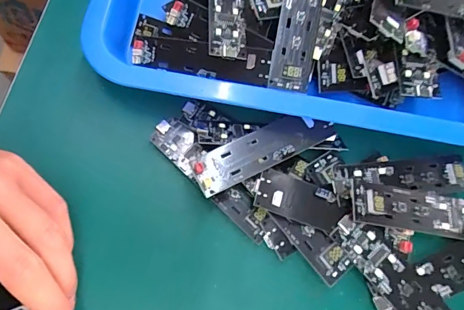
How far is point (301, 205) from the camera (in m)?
0.226
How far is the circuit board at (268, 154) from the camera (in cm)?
23.6
